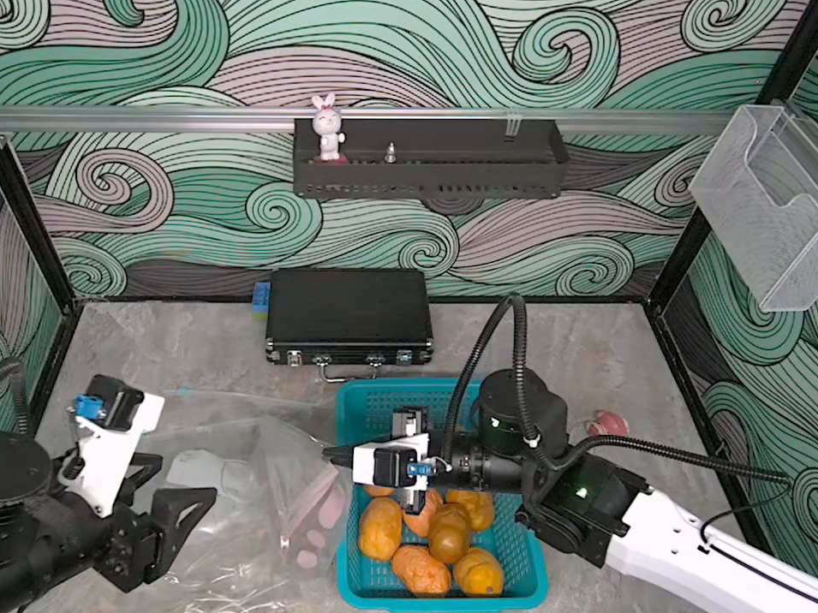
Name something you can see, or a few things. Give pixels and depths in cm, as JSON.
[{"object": "potato in bag", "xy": [449, 534], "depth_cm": 83.6}, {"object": "black aluminium case", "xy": [304, 305], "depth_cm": 116.6}]
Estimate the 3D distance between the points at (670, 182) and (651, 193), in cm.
3.2
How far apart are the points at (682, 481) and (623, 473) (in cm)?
54.6
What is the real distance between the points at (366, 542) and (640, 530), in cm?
44.2
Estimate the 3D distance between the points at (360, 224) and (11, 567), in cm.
89.2
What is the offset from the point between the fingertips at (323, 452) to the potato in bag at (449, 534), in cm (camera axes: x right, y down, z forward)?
16.5, 14.4, 20.6
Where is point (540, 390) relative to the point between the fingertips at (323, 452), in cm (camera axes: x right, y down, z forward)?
18.4, -6.9, -10.7
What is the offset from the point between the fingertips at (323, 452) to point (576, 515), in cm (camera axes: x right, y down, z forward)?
20.9, 3.2, -12.1
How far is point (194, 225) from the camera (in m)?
1.16
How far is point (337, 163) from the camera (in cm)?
95.7
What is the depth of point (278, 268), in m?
1.21
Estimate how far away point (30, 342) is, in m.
1.15
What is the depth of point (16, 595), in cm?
38.4
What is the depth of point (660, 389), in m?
1.10
